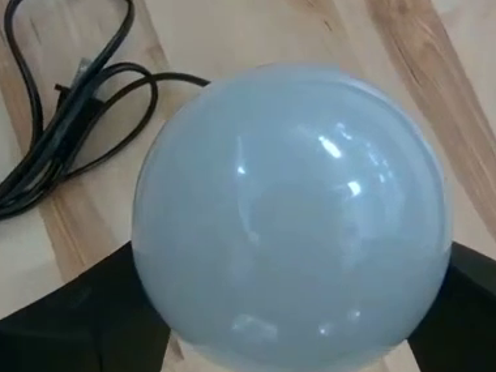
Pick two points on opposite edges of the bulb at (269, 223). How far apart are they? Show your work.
Real span ≈ 5.9 cm
Endpoints: (133, 223), (449, 223)
Apparent span = 449 - 133 = 316 px
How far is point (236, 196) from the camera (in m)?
0.071
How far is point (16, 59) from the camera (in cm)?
23.0
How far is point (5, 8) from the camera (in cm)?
23.5
